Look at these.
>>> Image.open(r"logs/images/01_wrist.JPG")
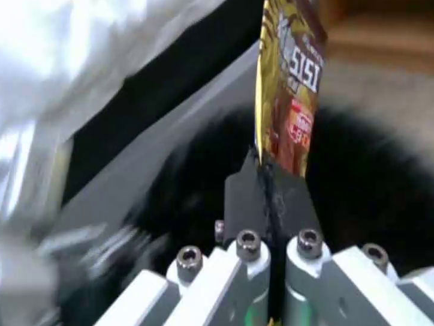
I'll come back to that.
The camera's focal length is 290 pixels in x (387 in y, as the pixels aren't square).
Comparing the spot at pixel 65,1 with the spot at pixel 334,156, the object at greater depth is the spot at pixel 334,156.
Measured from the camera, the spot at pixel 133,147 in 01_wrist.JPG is 69.3 centimeters away.
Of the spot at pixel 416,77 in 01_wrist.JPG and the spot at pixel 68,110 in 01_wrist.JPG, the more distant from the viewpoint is the spot at pixel 416,77 in 01_wrist.JPG.
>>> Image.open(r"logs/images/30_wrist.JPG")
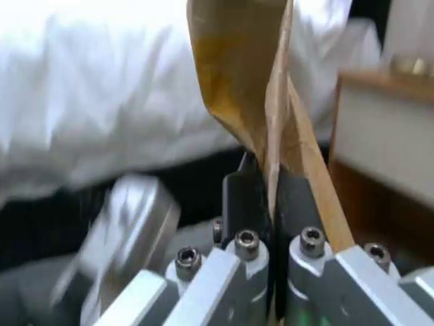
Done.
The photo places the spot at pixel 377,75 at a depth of 63.0 centimeters.
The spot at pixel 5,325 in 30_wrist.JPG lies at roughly 12.1 centimeters from the camera.
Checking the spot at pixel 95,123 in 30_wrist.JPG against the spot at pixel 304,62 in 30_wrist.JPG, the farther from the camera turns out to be the spot at pixel 304,62 in 30_wrist.JPG.
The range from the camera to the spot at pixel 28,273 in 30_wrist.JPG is 54.8 centimeters.
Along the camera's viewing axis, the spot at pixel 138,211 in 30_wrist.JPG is 16.4 centimeters out.
